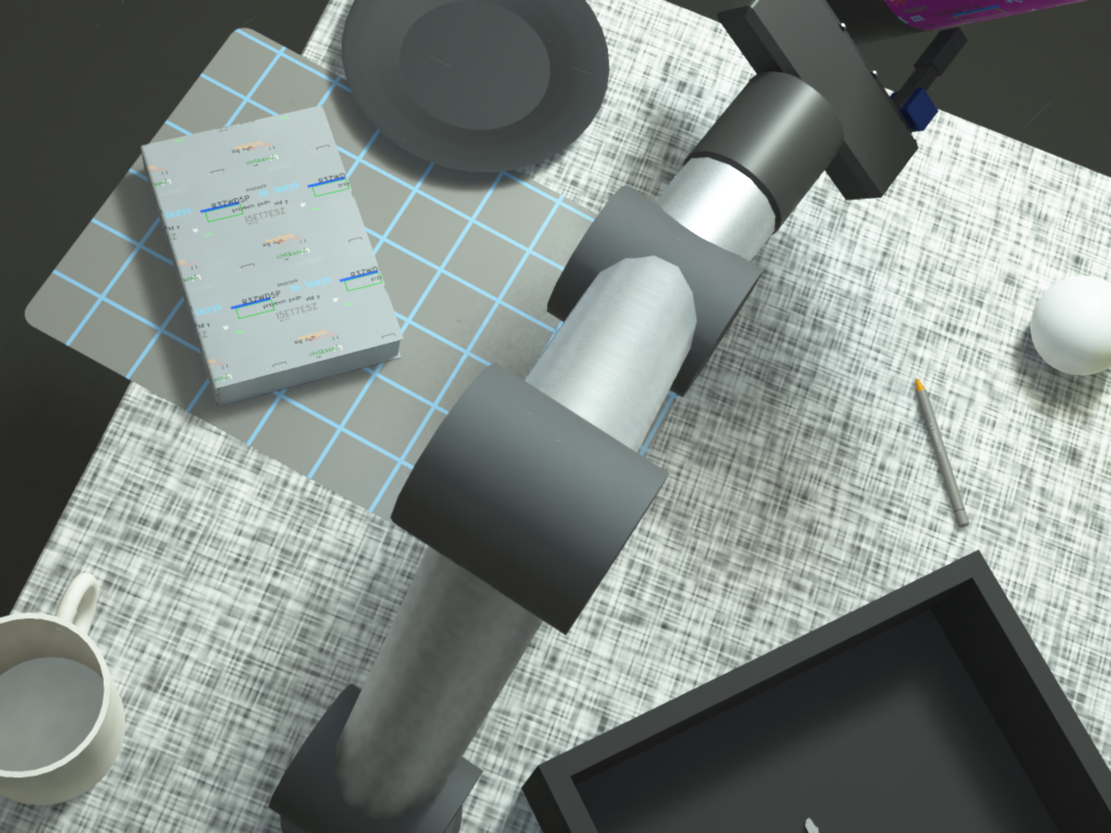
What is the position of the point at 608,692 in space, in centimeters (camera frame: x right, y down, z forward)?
(3.2, 16.8, 102.7)

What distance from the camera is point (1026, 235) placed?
3.915ft

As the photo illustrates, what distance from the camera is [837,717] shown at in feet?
3.408

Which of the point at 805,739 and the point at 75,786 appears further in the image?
the point at 805,739

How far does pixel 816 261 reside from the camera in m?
1.160

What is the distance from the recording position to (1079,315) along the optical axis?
1102mm

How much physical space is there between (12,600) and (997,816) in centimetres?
103.2

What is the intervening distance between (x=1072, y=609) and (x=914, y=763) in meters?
0.155

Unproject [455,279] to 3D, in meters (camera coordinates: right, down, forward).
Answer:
(-0.066, -0.090, 1.115)

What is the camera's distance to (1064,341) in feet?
3.637

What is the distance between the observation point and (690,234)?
0.860 m

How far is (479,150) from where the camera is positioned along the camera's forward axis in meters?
1.140

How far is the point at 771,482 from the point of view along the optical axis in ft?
3.590

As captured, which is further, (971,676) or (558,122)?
(558,122)

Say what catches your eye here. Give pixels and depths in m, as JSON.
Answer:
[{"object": "book", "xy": [270, 254], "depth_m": 1.069}, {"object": "mug", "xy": [56, 702], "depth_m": 0.973}]

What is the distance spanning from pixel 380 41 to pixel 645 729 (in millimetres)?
515

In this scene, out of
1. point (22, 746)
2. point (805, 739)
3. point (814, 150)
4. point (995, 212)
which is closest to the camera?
point (814, 150)

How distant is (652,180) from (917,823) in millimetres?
460
